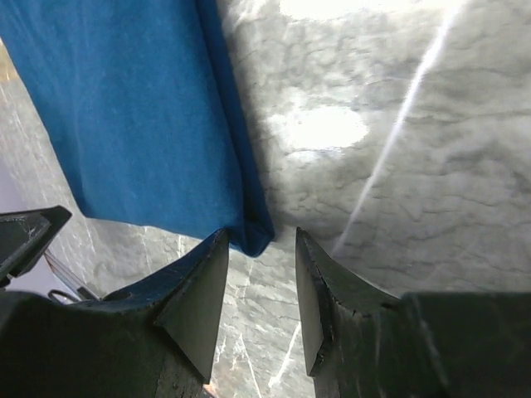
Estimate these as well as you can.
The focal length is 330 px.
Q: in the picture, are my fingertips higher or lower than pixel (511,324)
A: In the picture, the fingertips appear higher than pixel (511,324).
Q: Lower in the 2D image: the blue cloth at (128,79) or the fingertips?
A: The fingertips are lower in the 2D image.
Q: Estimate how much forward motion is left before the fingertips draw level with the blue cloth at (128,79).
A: It's 7 cm.
